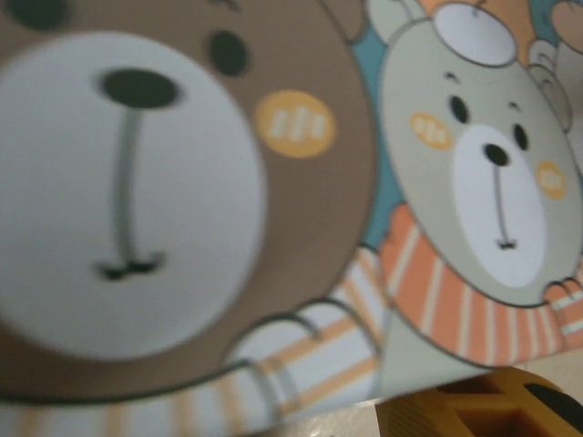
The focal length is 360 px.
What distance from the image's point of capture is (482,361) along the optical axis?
5.5cm

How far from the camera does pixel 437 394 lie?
60mm

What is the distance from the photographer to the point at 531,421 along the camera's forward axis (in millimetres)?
54

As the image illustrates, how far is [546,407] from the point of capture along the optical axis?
5.6 centimetres

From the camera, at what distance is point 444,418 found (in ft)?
0.18

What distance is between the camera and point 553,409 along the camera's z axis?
0.184 feet

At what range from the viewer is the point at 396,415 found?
2.73 inches

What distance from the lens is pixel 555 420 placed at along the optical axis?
0.05 meters
